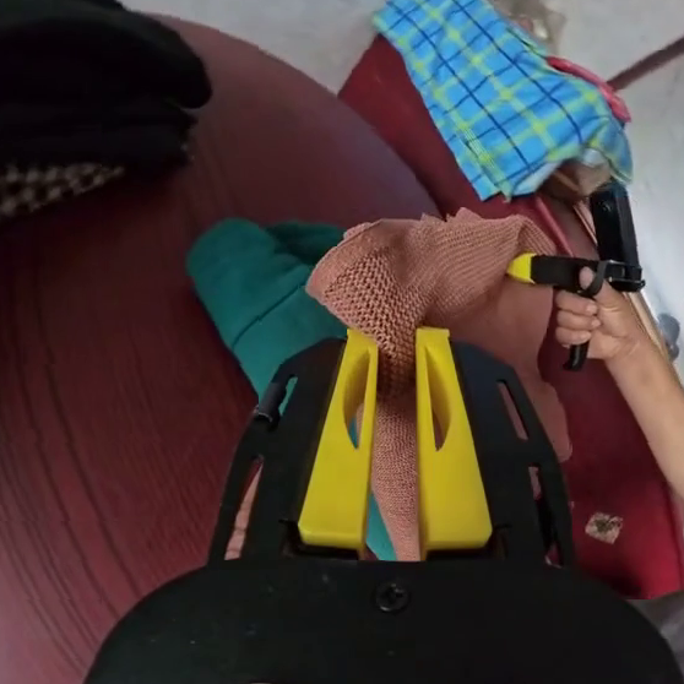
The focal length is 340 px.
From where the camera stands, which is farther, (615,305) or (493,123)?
(493,123)

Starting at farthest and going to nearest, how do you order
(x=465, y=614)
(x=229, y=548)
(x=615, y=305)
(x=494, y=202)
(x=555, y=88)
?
(x=494, y=202) → (x=555, y=88) → (x=615, y=305) → (x=229, y=548) → (x=465, y=614)

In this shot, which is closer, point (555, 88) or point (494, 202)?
point (555, 88)

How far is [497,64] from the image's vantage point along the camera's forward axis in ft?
2.359

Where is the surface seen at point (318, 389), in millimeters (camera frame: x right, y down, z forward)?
(-7, 13, 97)

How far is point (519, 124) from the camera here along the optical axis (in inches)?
29.10

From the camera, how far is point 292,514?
2.66 inches

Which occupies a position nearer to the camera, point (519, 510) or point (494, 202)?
point (519, 510)

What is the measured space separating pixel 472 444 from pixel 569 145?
36.66 inches

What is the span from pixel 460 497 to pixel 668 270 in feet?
4.873

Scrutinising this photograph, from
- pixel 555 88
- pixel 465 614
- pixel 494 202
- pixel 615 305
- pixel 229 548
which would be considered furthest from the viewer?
pixel 494 202

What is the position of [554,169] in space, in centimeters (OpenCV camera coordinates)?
(53.7, -44.5, 71.2)

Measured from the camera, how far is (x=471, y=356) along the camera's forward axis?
105mm

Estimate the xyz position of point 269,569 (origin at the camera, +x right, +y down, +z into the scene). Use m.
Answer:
(-0.014, 0.039, 0.052)

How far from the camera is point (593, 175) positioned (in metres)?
0.726

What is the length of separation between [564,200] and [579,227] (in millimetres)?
95

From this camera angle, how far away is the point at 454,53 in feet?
2.630

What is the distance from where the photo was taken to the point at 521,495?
65mm

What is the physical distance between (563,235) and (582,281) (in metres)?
0.653

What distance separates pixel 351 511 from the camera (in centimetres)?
6.8

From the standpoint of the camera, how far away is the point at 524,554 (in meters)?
0.054

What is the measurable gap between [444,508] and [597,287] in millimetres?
306
